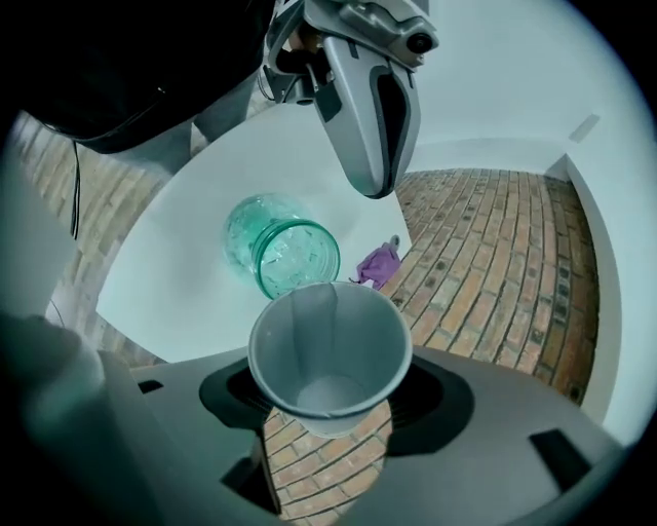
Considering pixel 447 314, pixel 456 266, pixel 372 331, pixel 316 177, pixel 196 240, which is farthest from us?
pixel 456 266

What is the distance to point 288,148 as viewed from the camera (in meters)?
0.275

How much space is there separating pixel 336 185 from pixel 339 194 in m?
0.024

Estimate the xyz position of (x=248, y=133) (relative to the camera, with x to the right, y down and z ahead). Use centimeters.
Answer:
(-16.3, -26.6, 22.6)

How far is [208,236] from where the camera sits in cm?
25.0

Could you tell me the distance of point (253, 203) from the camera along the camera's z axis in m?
0.276

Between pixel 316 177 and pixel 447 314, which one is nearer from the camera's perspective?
pixel 316 177

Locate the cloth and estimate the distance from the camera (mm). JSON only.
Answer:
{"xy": [379, 268], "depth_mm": 470}

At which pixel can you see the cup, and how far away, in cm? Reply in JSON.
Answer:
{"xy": [329, 354], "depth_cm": 10.5}

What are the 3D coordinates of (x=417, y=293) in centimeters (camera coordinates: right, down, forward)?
(28.3, 8.6, 46.5)

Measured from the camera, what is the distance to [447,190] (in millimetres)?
714

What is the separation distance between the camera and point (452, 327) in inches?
13.39

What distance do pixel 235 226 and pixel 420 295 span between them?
538 mm

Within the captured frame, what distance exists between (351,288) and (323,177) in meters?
0.322

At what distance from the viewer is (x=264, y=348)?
77 millimetres

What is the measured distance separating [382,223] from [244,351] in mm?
492

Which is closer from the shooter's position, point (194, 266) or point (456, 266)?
point (194, 266)

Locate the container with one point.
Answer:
[282, 258]

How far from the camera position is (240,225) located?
275mm

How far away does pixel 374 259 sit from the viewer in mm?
465
